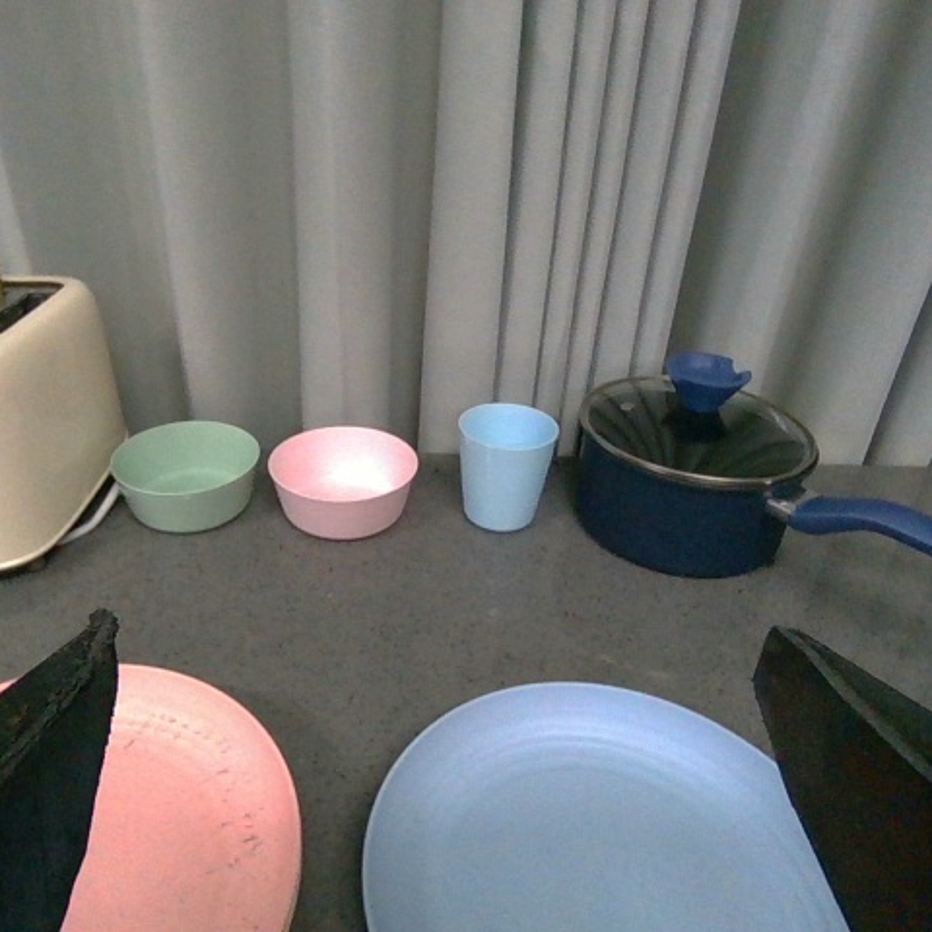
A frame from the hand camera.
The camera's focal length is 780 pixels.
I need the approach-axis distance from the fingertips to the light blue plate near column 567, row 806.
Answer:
178 millimetres
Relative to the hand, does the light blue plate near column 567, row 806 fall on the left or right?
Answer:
right
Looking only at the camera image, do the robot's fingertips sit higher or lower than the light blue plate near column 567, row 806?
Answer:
higher
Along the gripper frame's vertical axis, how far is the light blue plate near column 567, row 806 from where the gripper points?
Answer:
down by 271 millimetres
